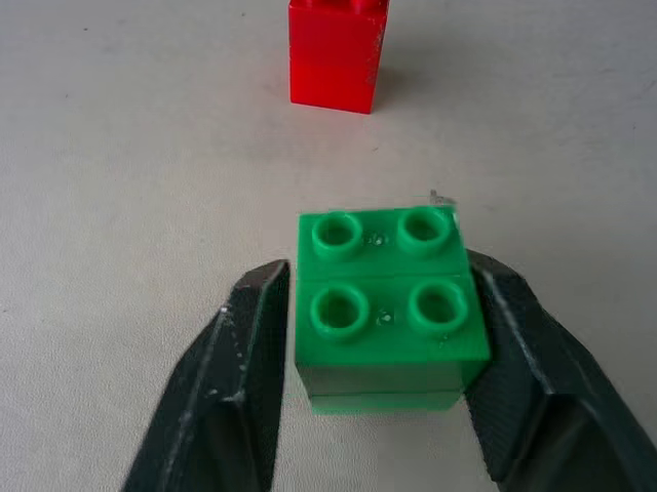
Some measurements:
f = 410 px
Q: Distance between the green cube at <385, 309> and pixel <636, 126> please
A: Approx. 5.6 inches
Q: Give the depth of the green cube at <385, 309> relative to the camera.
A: Approx. 3.0 inches
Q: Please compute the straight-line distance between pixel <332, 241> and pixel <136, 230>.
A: Approx. 3.0 inches
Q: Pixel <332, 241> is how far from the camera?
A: Approx. 3.3 inches
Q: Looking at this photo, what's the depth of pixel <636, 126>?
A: Approx. 6.0 inches
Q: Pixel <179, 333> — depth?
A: Approx. 4.4 inches
